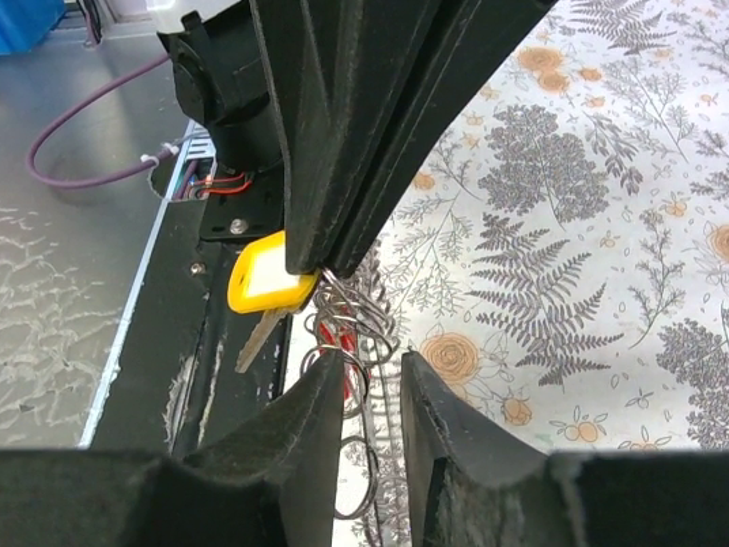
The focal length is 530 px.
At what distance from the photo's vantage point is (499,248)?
16.40 inches

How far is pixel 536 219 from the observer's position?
0.430m

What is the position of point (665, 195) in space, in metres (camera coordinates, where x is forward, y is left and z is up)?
(0.430, -0.246, 0.064)

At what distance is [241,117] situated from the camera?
43.7cm

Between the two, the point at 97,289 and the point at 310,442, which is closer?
the point at 310,442

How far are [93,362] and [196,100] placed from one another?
0.687ft

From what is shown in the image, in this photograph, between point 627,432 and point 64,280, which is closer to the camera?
point 627,432

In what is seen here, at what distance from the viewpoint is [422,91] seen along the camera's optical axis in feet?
0.350

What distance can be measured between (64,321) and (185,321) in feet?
0.334

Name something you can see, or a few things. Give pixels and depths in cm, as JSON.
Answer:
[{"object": "yellow-headed key", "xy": [265, 279], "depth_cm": 14.8}]

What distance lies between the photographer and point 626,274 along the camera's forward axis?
0.389 metres

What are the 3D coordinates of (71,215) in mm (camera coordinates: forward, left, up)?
(493, 269, 53)

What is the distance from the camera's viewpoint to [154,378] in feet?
1.237

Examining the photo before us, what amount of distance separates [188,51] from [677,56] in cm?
47.4

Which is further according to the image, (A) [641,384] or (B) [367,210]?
(A) [641,384]

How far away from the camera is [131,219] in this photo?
481 mm

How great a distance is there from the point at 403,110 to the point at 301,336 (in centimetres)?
29.5

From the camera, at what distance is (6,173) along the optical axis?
0.544 m
